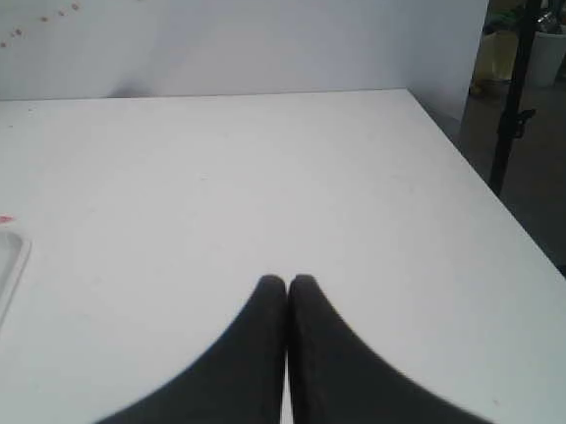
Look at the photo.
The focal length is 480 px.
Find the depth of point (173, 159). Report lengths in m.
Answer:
~0.554 m
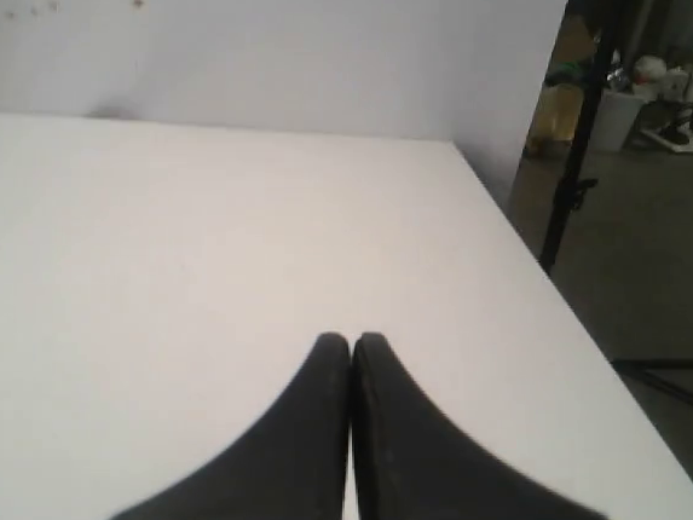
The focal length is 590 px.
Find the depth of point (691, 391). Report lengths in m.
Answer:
~1.433 m
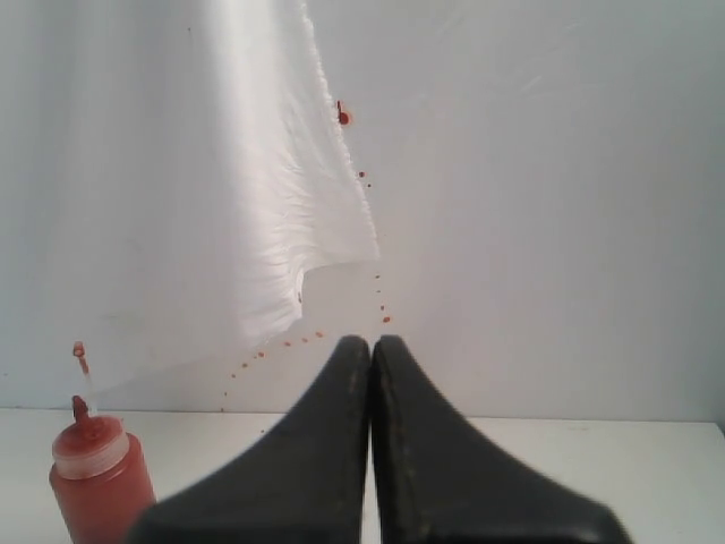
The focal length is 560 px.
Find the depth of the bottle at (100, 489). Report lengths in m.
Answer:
~0.450 m
